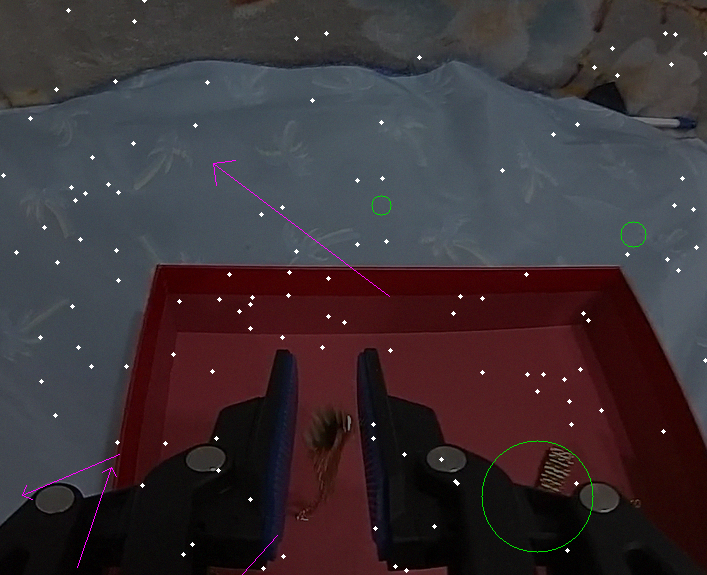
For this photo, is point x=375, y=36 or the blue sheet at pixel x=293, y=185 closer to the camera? the blue sheet at pixel x=293, y=185
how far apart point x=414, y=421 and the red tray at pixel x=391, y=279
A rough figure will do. roughly 143 millimetres
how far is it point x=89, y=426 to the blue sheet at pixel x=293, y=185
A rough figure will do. roughly 191 millimetres
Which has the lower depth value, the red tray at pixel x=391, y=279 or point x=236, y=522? point x=236, y=522
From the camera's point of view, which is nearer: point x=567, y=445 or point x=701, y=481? point x=701, y=481
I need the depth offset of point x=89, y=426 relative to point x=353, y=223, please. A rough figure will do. roughly -100 millimetres
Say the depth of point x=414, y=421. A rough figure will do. roughly 93 millimetres
